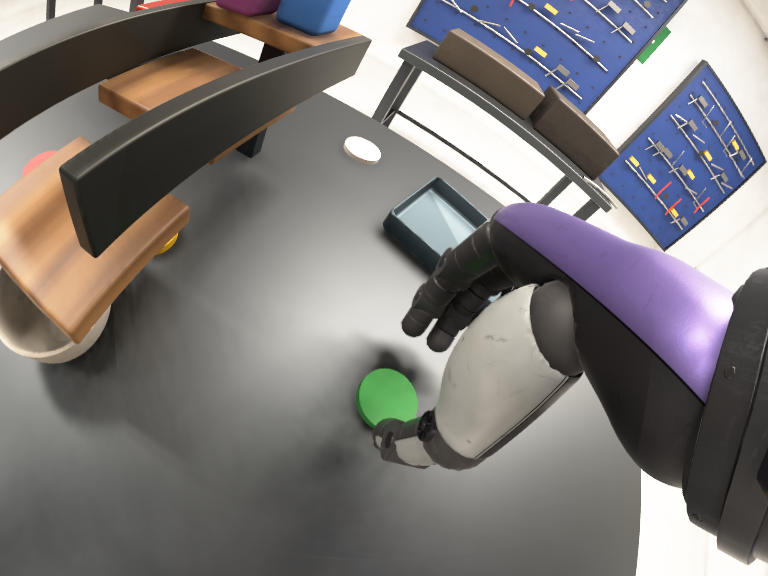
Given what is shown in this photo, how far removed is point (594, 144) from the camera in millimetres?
1402

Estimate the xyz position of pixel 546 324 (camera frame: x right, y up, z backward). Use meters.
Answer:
(0.058, -0.013, -0.114)

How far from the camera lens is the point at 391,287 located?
0.389 metres

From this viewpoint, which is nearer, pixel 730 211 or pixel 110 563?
pixel 110 563

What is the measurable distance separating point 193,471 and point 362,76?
10.328 ft

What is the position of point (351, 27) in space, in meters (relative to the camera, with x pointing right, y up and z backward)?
(-0.341, 2.737, -2.896)

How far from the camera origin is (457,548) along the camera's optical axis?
0.252 m

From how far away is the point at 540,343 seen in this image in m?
0.116

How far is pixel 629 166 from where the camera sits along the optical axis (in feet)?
9.407

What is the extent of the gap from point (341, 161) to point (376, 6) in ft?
11.307

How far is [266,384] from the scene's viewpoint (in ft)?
0.877

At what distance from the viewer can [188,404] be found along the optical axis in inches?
8.95

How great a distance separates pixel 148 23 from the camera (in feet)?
0.575

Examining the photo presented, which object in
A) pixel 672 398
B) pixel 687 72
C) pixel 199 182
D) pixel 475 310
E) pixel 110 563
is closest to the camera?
pixel 672 398

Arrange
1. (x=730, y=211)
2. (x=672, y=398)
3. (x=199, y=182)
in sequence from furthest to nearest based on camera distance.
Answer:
1. (x=730, y=211)
2. (x=199, y=182)
3. (x=672, y=398)

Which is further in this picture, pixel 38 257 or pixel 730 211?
pixel 730 211

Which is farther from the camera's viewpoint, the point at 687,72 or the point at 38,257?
the point at 687,72

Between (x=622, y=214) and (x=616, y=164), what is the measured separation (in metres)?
0.762

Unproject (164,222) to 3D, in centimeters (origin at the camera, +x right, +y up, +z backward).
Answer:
(-14.4, 4.3, -19.3)

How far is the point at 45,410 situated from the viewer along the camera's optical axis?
16.0 cm

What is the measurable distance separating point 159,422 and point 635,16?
3887 millimetres

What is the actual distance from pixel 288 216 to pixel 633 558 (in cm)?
71.3

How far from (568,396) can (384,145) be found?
1.635 feet
